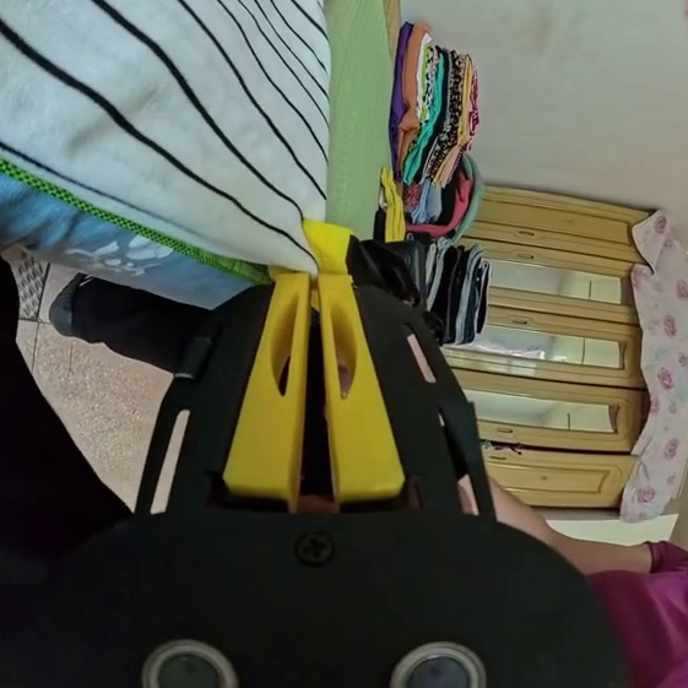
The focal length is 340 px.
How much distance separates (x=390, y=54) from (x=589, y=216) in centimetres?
241.9

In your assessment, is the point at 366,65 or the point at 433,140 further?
the point at 433,140

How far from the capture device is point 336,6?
0.434 meters

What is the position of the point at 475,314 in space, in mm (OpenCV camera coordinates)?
(829, -168, 2085)

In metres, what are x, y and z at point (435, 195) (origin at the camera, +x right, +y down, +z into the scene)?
(0.628, -0.962, 2.094)

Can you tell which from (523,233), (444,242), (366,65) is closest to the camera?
(366,65)

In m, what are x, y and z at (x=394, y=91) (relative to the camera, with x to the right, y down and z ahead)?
(0.237, -1.048, 1.187)

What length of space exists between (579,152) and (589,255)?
2.902 ft

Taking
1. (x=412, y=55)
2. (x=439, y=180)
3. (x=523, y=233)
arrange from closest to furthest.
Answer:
(x=412, y=55), (x=439, y=180), (x=523, y=233)

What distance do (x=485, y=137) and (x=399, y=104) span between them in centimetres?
131.3

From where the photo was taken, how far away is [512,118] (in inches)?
71.19

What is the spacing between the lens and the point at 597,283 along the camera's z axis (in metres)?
2.485

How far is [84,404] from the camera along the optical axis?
3.153ft

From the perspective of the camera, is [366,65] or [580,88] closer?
[366,65]

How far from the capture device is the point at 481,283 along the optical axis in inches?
82.72

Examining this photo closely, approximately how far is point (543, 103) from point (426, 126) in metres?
1.144

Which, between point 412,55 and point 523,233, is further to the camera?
point 523,233

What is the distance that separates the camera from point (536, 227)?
2.565 meters

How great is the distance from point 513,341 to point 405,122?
2.090 metres

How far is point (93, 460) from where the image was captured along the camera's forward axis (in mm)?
1039

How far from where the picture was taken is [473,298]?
2090 millimetres

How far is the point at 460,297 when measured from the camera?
2.084 meters

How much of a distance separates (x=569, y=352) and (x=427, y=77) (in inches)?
94.66
